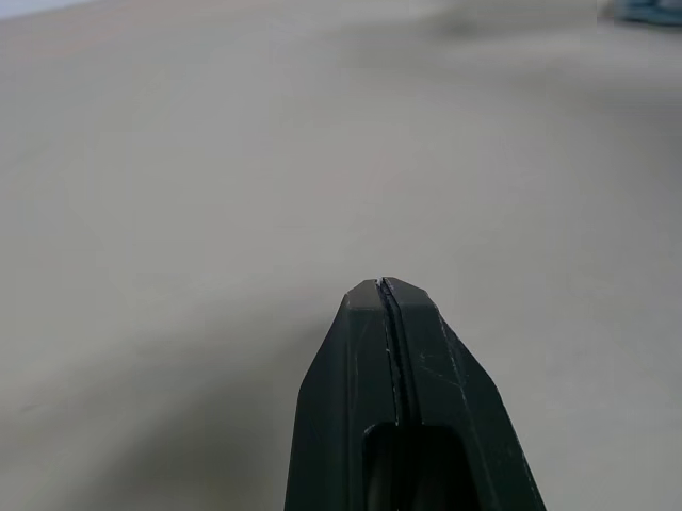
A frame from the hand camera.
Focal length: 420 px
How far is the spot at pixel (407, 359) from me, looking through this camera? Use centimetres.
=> Around 6.6 centimetres.
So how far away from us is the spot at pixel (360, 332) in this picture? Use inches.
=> 2.8 inches.
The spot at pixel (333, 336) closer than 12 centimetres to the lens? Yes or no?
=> Yes.
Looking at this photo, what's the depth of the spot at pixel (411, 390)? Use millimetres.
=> Roughly 62 millimetres from the viewpoint.
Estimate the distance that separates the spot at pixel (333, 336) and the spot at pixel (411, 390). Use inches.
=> approx 0.7 inches
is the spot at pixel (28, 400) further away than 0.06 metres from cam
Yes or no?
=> Yes.
